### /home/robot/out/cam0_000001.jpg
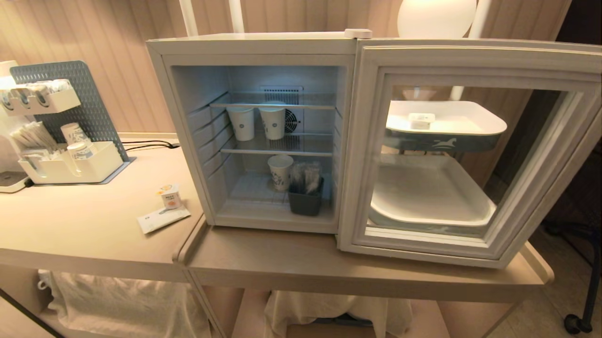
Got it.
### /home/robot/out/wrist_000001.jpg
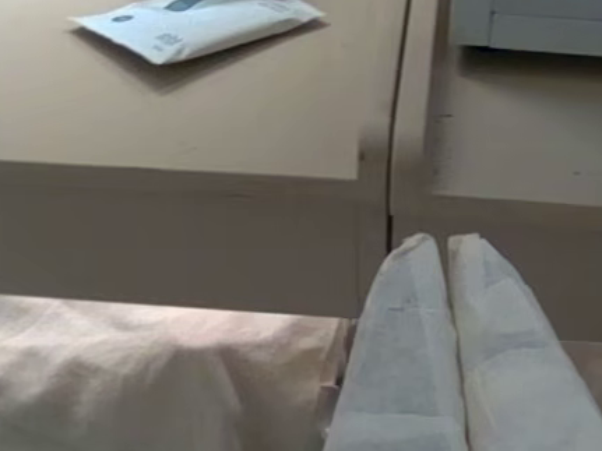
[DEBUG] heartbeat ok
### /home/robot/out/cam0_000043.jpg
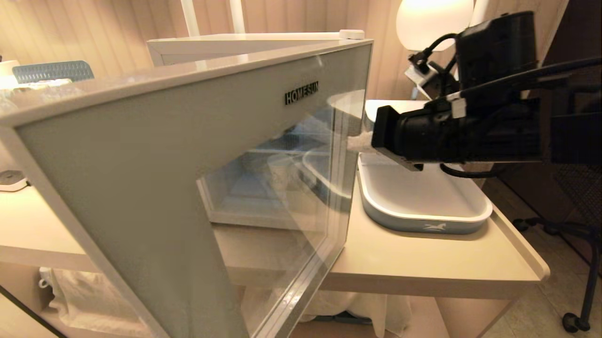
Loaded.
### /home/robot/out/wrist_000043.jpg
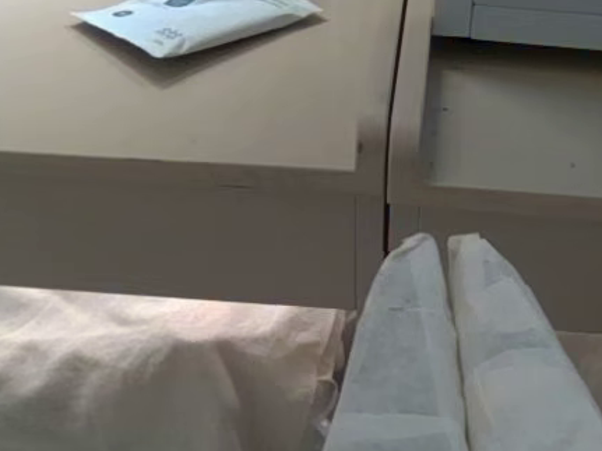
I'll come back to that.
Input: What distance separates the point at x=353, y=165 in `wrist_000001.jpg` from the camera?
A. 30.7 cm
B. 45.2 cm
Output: B.
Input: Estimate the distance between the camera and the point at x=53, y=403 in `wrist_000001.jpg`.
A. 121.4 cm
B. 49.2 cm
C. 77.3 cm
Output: C.
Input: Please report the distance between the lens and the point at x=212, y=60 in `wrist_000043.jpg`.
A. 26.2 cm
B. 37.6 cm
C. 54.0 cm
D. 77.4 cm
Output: C.
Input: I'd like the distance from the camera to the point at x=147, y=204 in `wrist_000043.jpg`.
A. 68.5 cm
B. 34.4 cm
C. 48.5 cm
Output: C.
